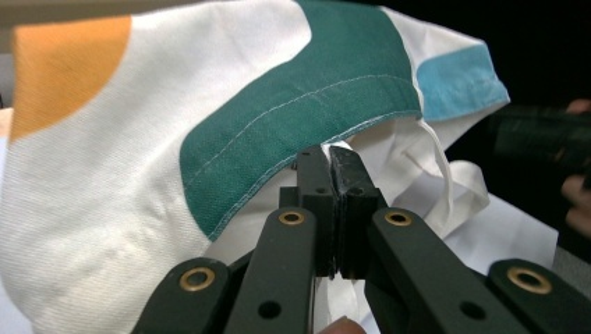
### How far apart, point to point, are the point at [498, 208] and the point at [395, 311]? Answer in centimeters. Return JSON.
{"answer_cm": 37.1}

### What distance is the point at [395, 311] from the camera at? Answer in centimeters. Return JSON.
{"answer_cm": 6.8}

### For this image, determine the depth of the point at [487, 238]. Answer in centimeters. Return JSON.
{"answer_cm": 32.4}

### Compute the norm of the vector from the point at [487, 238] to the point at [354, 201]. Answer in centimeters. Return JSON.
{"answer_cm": 31.6}

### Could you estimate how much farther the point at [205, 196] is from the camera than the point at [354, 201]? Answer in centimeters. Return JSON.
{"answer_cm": 3.9}

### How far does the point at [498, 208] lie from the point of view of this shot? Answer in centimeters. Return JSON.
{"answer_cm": 36.4}

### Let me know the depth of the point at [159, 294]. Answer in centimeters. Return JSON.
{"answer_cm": 5.5}

